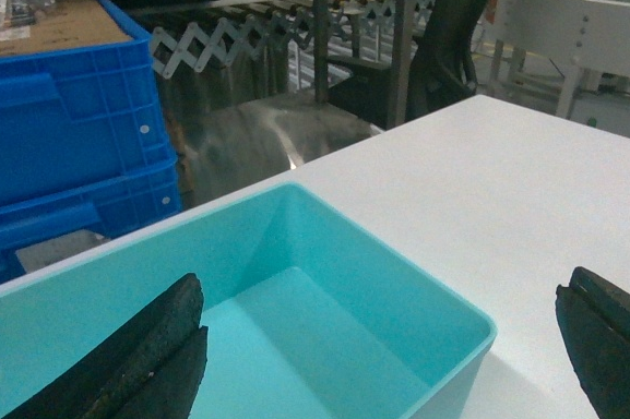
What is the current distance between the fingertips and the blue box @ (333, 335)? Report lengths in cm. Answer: It's 31.1 centimeters.
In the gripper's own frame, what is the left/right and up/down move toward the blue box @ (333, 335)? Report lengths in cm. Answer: You'd move 2.0 centimeters left and 24.6 centimeters down.
